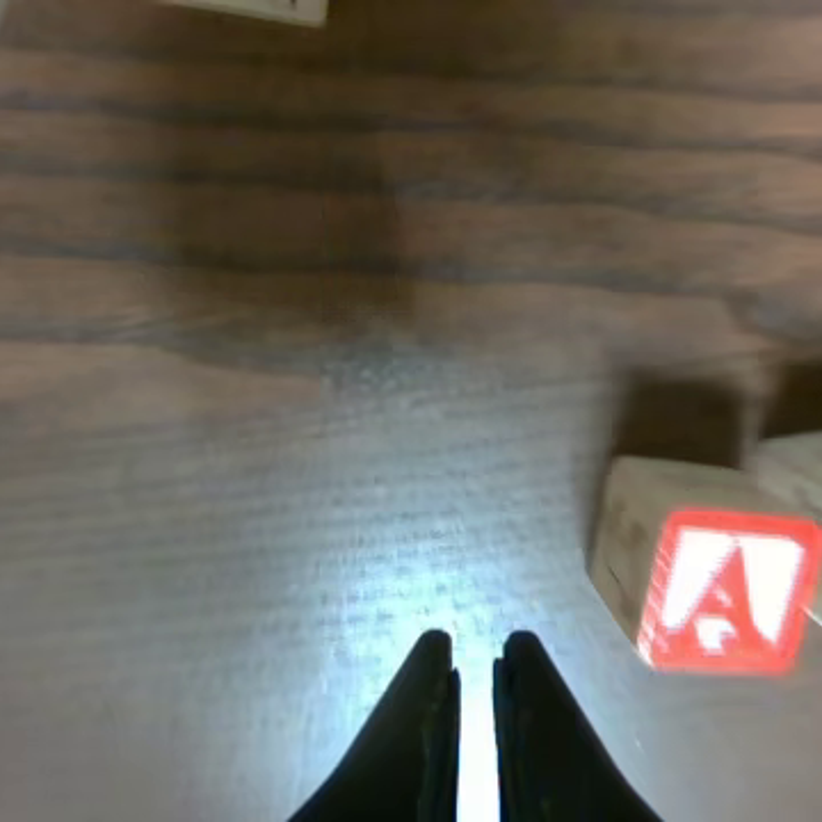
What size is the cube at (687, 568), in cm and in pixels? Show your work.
True size ~ 4.2 cm
Edge pixels: (594, 548), (811, 595)
Size in the image = sqrt((811 - 594)**2 + (595 - 548)**2) = 222 px
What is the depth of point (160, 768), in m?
0.152
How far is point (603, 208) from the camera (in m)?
0.139
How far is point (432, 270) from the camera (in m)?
0.137
